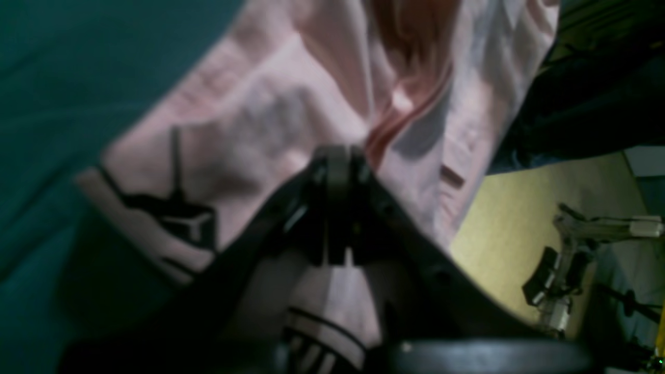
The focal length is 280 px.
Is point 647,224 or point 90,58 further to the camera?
point 647,224

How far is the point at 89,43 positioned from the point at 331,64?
0.108 meters

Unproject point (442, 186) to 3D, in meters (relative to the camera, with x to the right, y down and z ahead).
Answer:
(0.077, -0.002, 0.207)

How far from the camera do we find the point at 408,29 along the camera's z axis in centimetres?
18.7

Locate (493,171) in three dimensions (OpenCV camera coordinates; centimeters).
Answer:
(58.3, -6.9, 105.4)

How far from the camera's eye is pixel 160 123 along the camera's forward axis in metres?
0.113

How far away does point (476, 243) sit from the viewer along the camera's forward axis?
1.377 m

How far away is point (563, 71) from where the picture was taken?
30.14 inches

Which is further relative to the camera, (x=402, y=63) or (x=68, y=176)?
(x=402, y=63)

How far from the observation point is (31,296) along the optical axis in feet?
0.336

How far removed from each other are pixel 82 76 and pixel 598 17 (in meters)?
0.928

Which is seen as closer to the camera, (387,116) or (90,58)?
(90,58)

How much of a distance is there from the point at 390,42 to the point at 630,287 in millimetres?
2890

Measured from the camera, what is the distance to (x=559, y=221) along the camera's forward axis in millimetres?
1735

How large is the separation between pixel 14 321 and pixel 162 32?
0.129 m

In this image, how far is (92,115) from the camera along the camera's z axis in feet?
0.381

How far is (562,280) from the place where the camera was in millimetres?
1670

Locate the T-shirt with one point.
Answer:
(260,114)
